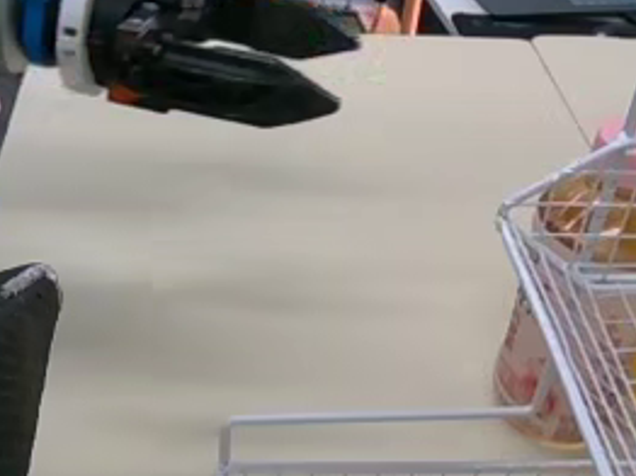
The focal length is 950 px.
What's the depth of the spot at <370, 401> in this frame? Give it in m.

0.455 meters

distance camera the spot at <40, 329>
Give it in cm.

9.7 centimeters

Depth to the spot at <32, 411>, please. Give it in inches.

3.7 inches

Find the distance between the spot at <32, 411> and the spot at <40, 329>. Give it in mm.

8 millimeters

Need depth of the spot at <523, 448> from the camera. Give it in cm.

44.2 centimeters

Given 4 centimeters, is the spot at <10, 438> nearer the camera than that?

nope

